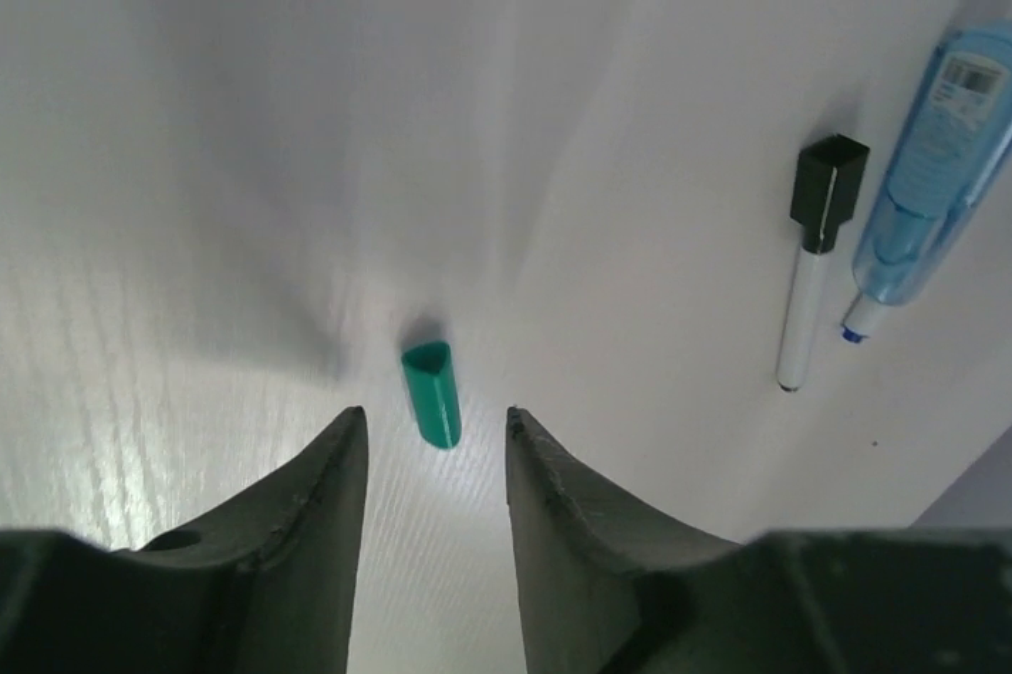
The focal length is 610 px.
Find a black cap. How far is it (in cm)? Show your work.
Pixel: (830, 169)
Opposite edges: (809, 250), (838, 135)
Size in pixels = √((838 − 809)² + (250 − 135)²) = 119 px
Physical size ≈ 3.3 cm
Distance from the camera = focal length × physical size / size in pixels = 610 × 3.3 / 119 = 16.9 cm
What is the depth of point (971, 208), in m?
0.174
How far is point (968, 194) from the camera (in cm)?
17.0
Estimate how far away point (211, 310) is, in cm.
12.7
